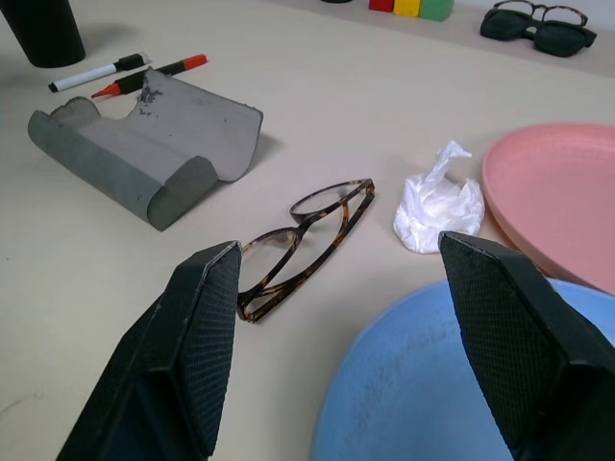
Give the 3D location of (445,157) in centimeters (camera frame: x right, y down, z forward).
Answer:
(9.1, -4.6, 24.3)

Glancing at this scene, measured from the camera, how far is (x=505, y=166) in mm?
282

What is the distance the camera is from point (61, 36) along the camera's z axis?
422 mm

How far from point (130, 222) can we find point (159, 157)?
0.05 m

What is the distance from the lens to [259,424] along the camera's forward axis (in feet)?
0.56

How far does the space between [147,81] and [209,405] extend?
340mm

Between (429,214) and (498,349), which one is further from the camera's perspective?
(429,214)

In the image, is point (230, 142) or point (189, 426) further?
point (230, 142)

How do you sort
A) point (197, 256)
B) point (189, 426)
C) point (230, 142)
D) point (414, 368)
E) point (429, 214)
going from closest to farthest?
point (189, 426), point (197, 256), point (414, 368), point (429, 214), point (230, 142)

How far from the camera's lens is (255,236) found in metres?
0.25

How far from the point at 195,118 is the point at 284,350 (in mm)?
219

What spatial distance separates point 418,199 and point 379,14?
496 millimetres

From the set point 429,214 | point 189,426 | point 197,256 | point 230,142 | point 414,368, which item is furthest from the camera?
point 230,142

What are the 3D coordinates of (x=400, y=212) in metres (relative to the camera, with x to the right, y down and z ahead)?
(0.063, -0.011, 0.248)

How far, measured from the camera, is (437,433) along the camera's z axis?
162mm

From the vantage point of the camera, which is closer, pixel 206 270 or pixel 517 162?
pixel 206 270

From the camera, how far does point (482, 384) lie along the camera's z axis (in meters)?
0.08

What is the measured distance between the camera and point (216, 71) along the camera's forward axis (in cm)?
44.2

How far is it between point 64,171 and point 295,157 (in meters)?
0.18

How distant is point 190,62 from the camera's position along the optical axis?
442 millimetres

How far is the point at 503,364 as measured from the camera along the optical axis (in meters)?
0.07

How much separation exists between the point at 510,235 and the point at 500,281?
181 millimetres

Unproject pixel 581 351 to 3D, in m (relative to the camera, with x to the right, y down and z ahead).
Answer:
(0.043, 0.019, 0.058)
